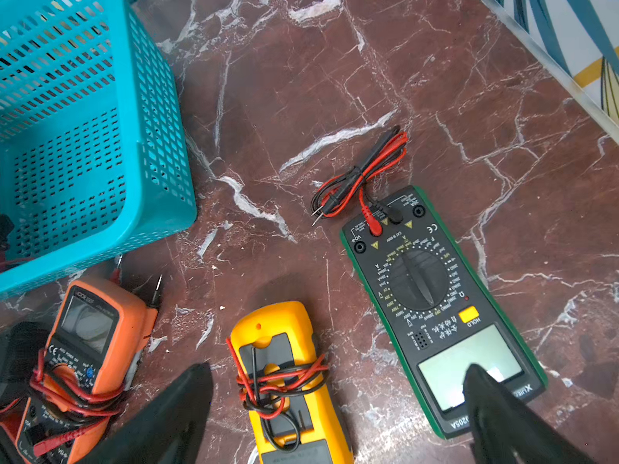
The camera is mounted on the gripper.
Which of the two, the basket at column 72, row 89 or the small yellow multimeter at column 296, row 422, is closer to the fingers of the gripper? The small yellow multimeter.
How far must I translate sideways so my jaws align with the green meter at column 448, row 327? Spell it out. Nine centimetres right.
